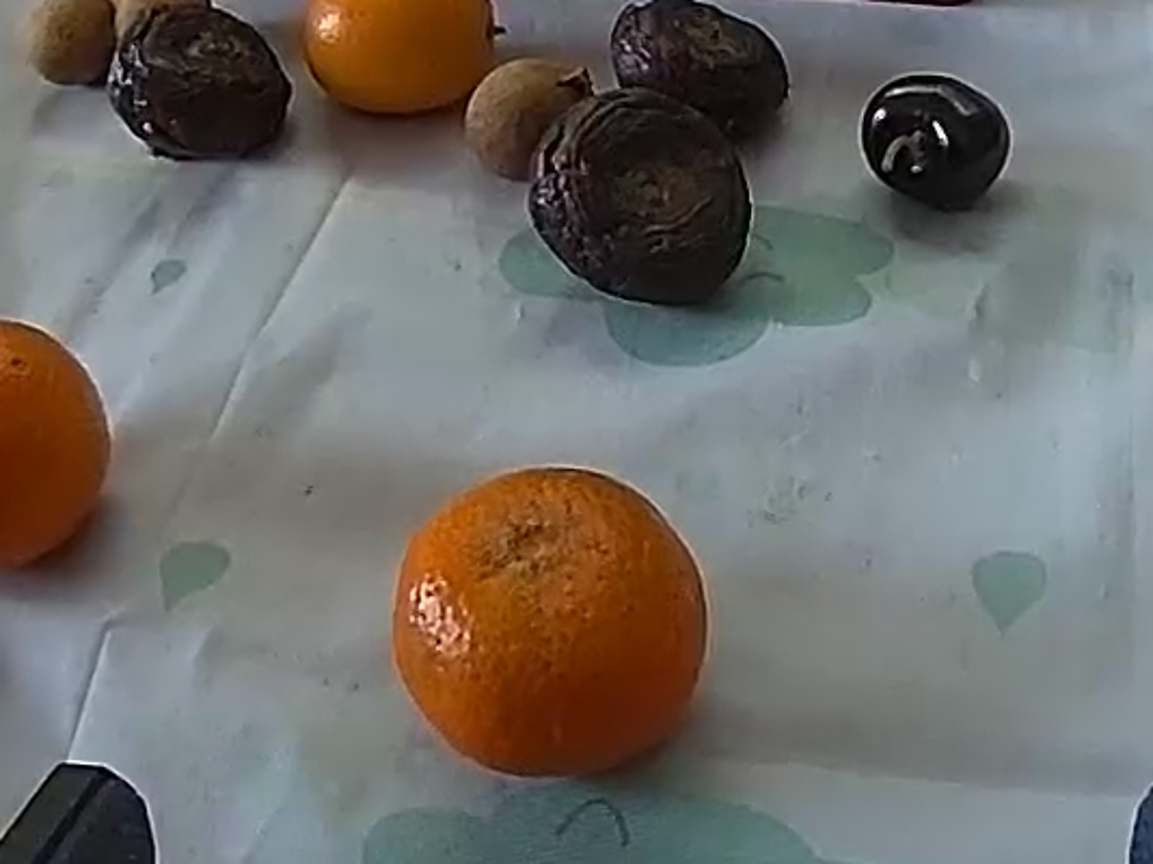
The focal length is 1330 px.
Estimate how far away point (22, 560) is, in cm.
19.7
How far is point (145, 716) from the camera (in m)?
0.187
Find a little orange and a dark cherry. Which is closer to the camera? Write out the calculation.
Little orange: pixel (547, 627), depth ≈ 16.2 cm
Dark cherry: pixel (931, 130), depth ≈ 23.7 cm
Depths: 16.2 < 23.7
Answer: little orange
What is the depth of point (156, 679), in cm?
19.1
